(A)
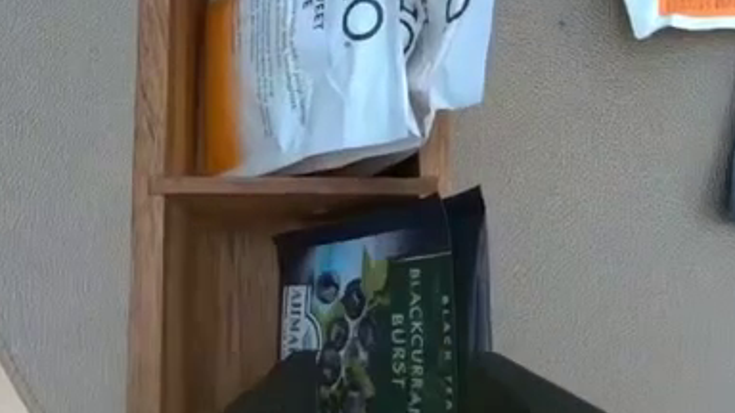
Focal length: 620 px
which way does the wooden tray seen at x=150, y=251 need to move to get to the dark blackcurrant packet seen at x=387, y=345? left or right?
right

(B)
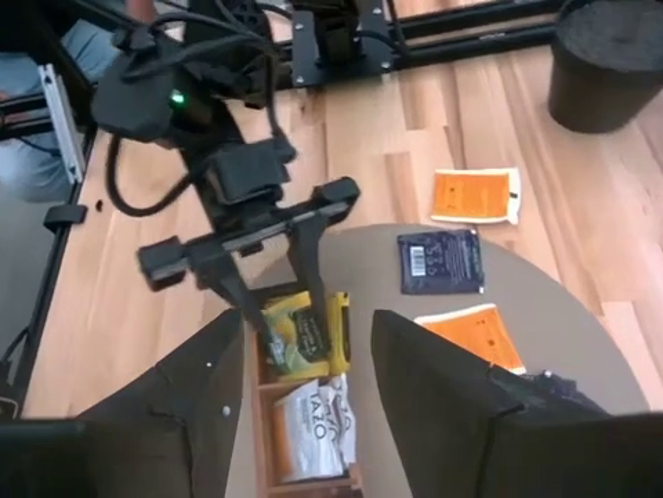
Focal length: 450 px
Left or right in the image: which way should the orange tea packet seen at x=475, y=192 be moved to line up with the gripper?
left

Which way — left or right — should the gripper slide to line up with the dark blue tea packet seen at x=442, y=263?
right

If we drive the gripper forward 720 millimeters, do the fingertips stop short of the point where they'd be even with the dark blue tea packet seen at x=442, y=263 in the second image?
no

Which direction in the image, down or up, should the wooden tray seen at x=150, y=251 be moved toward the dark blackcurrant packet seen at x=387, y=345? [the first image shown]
down

